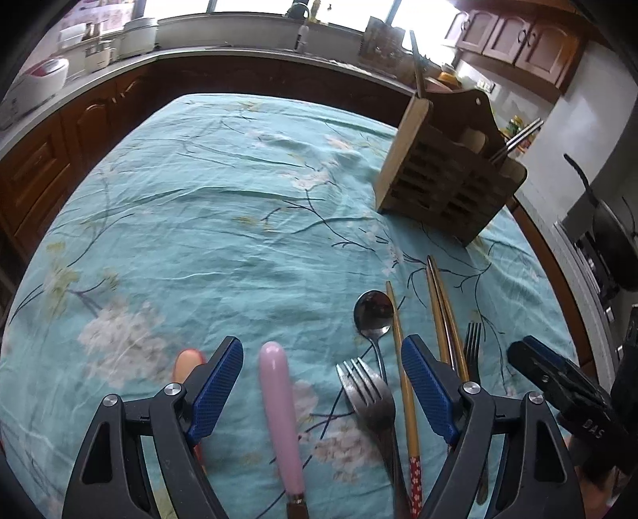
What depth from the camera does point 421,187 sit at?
0.255 meters

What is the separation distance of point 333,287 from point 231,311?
0.084 metres

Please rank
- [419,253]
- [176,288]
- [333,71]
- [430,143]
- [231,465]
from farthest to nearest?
[333,71] → [419,253] → [430,143] → [176,288] → [231,465]

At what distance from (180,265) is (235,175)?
13.1 cm

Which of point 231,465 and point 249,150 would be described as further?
point 249,150

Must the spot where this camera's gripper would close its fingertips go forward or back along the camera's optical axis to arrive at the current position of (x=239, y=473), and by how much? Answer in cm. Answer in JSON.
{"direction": "back", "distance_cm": 2.5}

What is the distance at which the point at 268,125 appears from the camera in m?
0.351

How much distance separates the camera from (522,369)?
0.629 feet

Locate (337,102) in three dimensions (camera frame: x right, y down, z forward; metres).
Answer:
(0.092, -0.923, 1.113)

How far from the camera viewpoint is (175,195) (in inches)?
8.49

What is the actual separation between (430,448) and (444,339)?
0.100 m

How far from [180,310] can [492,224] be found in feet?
1.624

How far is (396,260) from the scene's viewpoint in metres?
0.244

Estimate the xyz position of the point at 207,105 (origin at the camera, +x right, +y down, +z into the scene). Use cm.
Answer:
(-21.9, -32.2, 36.2)

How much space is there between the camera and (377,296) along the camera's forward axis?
198 millimetres

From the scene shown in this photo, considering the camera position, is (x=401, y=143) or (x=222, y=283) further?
(x=401, y=143)

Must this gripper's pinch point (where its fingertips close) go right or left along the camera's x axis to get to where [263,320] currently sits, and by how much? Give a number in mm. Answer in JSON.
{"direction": "left", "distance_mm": 41}

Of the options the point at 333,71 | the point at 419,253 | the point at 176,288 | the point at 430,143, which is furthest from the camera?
the point at 333,71

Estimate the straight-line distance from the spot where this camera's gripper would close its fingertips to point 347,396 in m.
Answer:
0.059

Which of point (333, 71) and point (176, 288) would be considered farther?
point (333, 71)

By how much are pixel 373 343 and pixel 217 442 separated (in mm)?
135

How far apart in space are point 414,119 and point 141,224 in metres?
0.293

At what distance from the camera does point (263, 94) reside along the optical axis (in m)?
1.037

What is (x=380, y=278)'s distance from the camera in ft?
0.737

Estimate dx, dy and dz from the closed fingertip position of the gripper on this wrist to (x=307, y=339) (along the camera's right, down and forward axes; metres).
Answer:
(-0.009, 0.012, 0.043)

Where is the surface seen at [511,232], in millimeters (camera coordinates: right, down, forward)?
(403, -84, 405)

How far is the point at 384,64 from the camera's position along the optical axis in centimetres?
120.2
